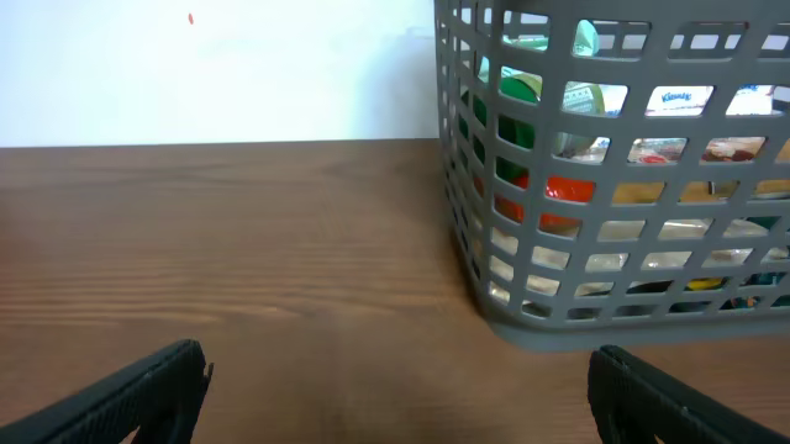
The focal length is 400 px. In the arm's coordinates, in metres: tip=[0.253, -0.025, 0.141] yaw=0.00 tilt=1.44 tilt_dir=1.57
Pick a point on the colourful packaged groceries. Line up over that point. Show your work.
Colourful packaged groceries: at (568, 191)
Going straight down, the gripper lands: below the image
Gap right in the image ≈ 0.086 m
Gap up in the image ≈ 0.116 m
Image right, in the arm's axes = (cos(yaw), sin(yaw)) = (cos(0.00), sin(0.00)) = (1.000, 0.000)
Image up, in the arm's axes = (-sin(yaw), cos(yaw)) = (0.000, 1.000)
Move = gap right × image right + gap up × image up = 0.086 × (1.000, 0.000) + 0.116 × (0.000, 1.000) = (0.086, 0.116) m
New position = tip + move = (0.253, -0.025) + (0.086, 0.116) = (0.339, 0.091) m
Distance to move = √(0.086² + 0.116²) = 0.144 m
Already lined up (within 0.02 m)? 0.144 ≥ 0.02, so no
